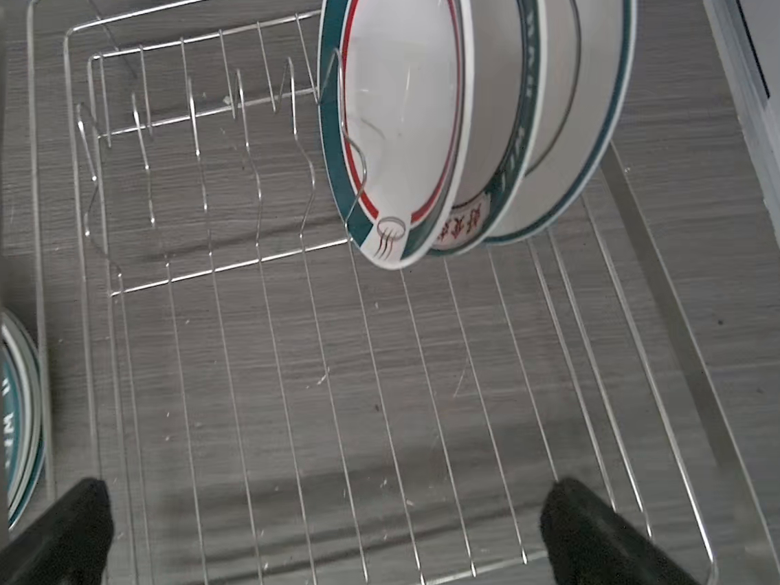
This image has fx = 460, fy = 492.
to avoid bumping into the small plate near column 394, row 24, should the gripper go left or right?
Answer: left
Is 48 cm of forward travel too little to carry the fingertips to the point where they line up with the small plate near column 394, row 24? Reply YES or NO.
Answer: NO
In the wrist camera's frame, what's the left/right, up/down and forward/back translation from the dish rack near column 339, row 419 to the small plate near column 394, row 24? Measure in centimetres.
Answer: 2.7 cm to the right, 21.8 cm up and 6.2 cm back
